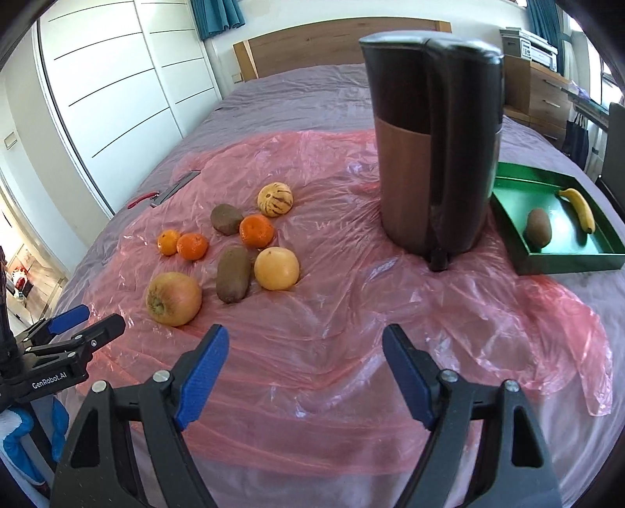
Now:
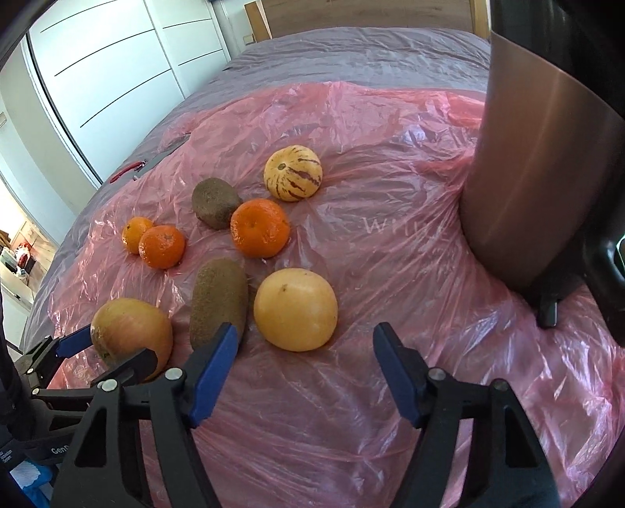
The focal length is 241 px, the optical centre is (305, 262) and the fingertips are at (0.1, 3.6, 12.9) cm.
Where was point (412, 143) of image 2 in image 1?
[351, 174]
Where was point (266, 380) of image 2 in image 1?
[261, 306]
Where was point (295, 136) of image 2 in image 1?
[276, 175]
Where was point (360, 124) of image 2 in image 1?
[320, 163]
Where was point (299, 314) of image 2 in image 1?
[278, 267]
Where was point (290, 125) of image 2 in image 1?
[273, 167]
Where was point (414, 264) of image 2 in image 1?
[342, 242]
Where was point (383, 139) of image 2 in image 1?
[331, 174]
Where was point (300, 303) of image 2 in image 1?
[279, 261]
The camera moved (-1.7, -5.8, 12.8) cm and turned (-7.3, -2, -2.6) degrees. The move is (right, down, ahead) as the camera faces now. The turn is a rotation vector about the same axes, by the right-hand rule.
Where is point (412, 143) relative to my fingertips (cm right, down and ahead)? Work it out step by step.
In image 1: (351, 174)
Lens distortion: too large to triangulate
Depth ≈ 20.6 cm
Right of the camera ≈ 10.9 cm
Down from the camera ≈ -12.1 cm
From the fingertips = (right, down, depth) − fingertips = (10.9, -12.1, 20.6) − (0.1, 3.6, 12.9) = (10.8, -15.7, 7.7) cm
Is that point where the fingertips would close? no
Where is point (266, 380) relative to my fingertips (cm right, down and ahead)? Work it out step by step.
In image 1: (261, 306)
Lens distortion: too large to triangulate
Depth ≈ 13.2 cm
Right of the camera ≈ -2.3 cm
Down from the camera ≈ 7.1 cm
From the fingertips = (right, down, depth) − fingertips = (-2.3, 7.1, 13.2) − (0.1, 3.6, 12.9) = (-2.4, 3.5, 0.3) cm
Is that point where the fingertips would close? no
